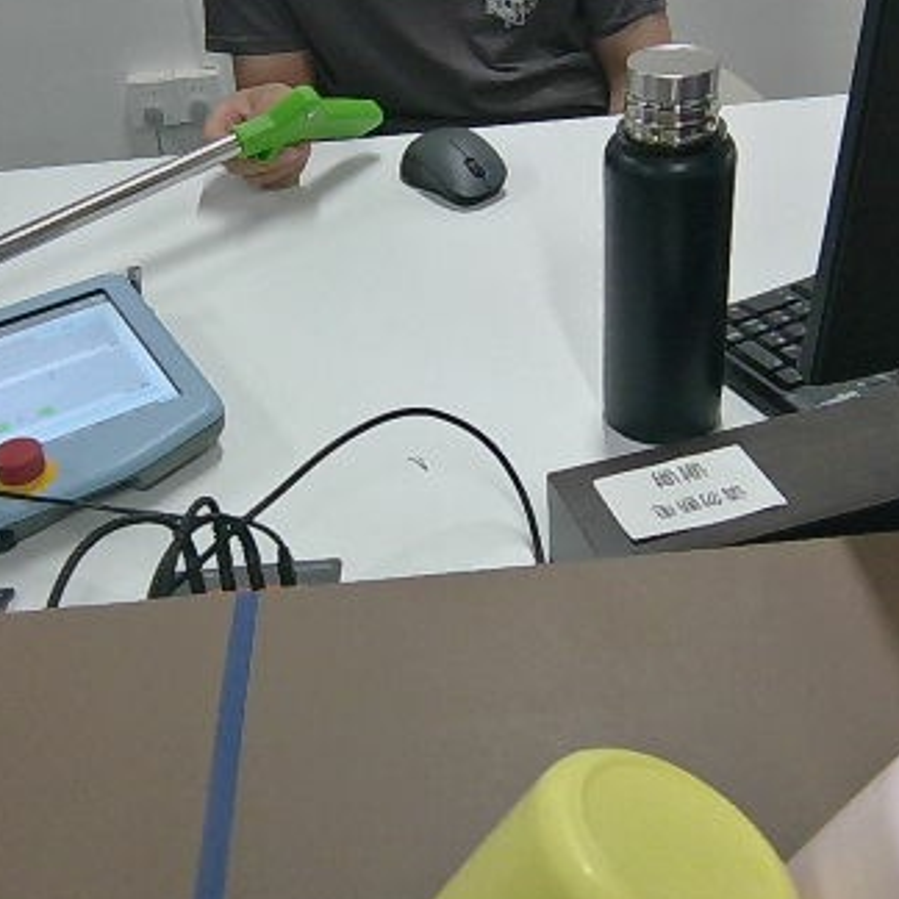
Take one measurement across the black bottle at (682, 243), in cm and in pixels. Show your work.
Real size ≈ 6.5 cm
Opposite edges: (605, 243), (727, 244)
Apparent size = √((727 - 605)² + (244 - 243)²) = 122 px
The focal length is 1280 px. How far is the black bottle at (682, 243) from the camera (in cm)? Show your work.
Distance from the camera = focal length · real size / apparent size = 1280 · 6.5 / 122 = 68.2 cm
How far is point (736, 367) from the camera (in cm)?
79.4
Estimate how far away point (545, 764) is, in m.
0.450
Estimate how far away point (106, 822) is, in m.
0.445
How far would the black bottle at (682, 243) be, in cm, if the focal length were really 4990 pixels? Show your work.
Distance from the camera = focal length · real size / apparent size = 4990 · 6.5 / 122 = 265.9 cm
